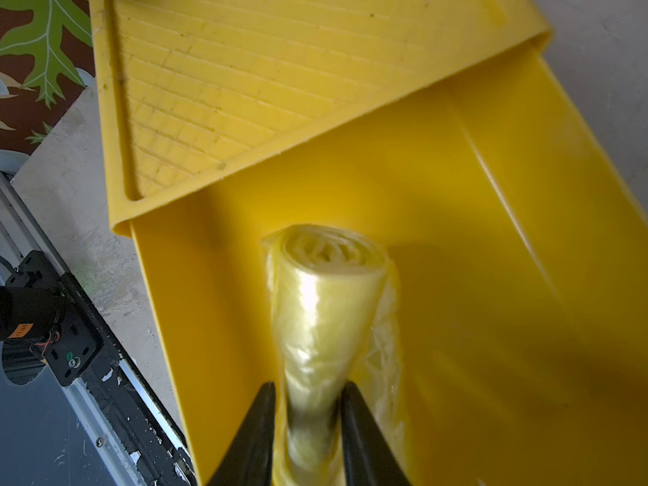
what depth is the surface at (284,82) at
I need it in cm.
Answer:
Maybe 11.7 cm.
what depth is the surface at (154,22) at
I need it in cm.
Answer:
Maybe 13.8 cm.
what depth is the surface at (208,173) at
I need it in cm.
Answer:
Maybe 10.8 cm.
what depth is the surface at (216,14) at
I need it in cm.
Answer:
Maybe 13.3 cm.
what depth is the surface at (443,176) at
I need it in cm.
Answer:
Maybe 16.5 cm.
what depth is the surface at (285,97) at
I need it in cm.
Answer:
Maybe 11.5 cm.
